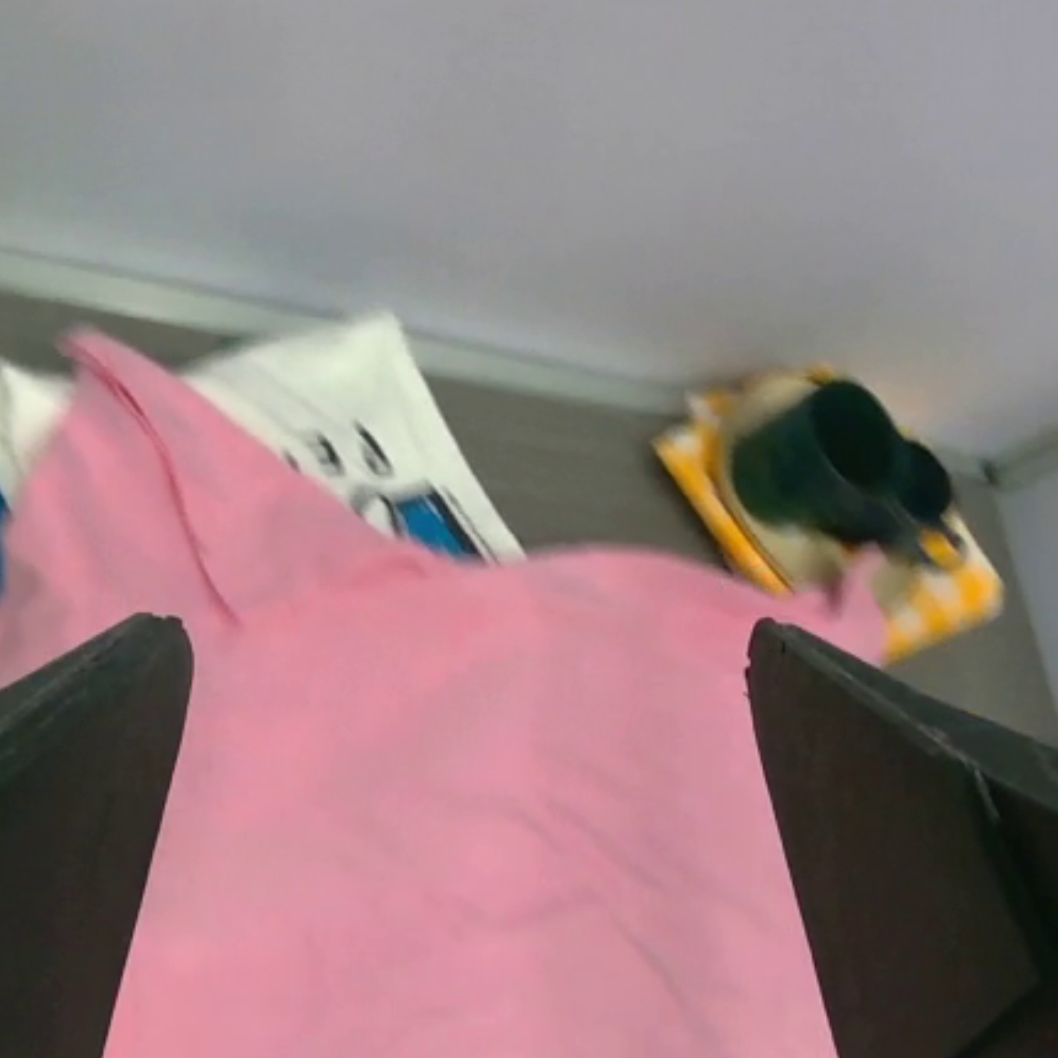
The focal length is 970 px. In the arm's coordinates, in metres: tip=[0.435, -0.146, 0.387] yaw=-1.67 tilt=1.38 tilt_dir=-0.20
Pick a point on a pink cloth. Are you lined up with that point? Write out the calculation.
Pink cloth: at (468, 859)
Going straight down, the gripper lands at: (122, 891)
Error right in the image ≈ 0.175 m
Error up in the image ≈ 0.024 m
Image right, in the arm's axes = (cos(yaw), sin(yaw)) = (cos(-1.67), sin(-1.67)) = (-0.099, -0.995)
Image up, in the arm's axes = (-sin(yaw), cos(yaw)) = (0.995, -0.099)
Move = error right * image right + error up * image up = 0.175 * (-0.099, -0.995) + 0.024 * (0.995, -0.099) = (0.007, -0.177) m
Target = tip + move = (0.435, -0.146) + (0.007, -0.177) = (0.442, -0.323) m
Distance to move = sqrt(0.007^2 + (-0.177)^2) = 0.177 m
Lined up (within 0.02 m)? 0.177 >= 0.02, so no
